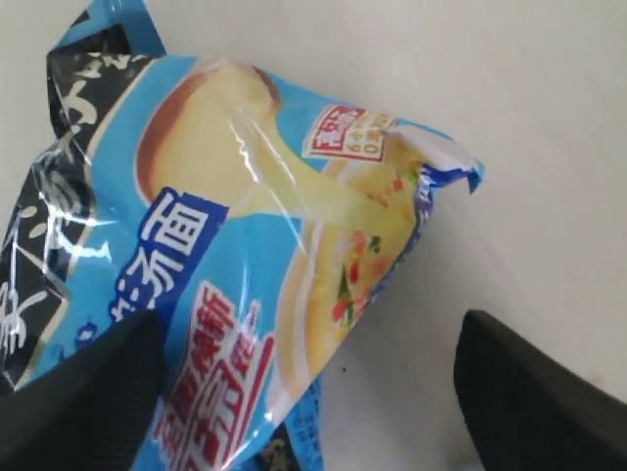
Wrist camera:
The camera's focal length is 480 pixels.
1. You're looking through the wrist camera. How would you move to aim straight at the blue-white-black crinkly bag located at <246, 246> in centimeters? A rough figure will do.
left by 1cm, up by 3cm
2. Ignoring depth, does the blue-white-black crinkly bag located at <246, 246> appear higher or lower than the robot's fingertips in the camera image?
higher
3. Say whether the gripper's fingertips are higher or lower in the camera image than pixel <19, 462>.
higher
